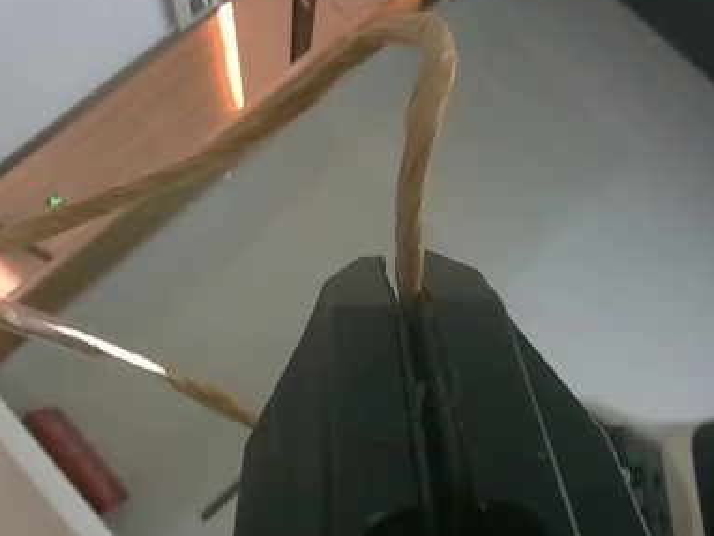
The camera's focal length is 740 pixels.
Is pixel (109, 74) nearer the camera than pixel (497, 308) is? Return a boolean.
false
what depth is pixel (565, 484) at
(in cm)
I'd say 6.2 cm.
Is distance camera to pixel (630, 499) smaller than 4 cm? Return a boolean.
false
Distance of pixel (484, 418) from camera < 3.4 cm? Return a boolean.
false
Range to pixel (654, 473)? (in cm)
It's roughly 20.6 cm from the lens.
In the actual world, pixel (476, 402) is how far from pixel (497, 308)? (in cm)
Estimated: 1.6 cm.
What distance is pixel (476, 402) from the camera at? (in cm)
Maybe 6.8 cm.
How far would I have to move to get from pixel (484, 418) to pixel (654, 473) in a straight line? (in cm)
That's roughly 16.2 cm.
